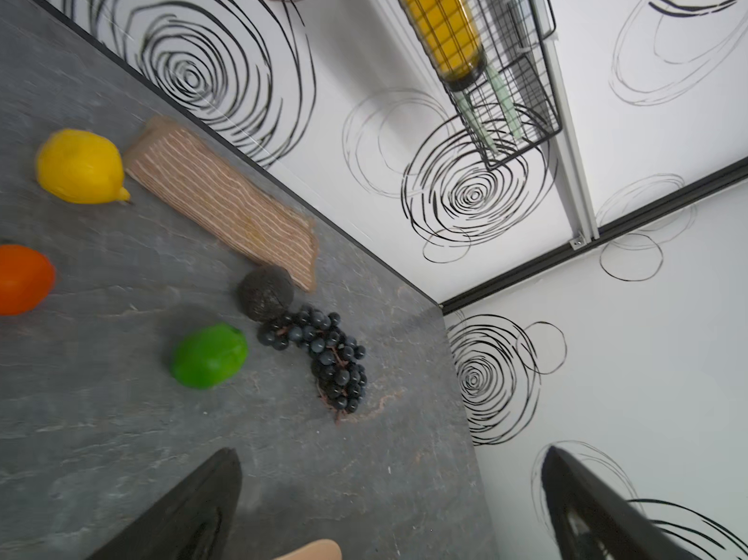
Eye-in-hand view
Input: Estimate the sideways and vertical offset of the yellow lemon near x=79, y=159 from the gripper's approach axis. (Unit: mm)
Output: 240 mm left / 57 mm up
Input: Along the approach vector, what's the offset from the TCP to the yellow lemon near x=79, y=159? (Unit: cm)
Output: 20.1 cm
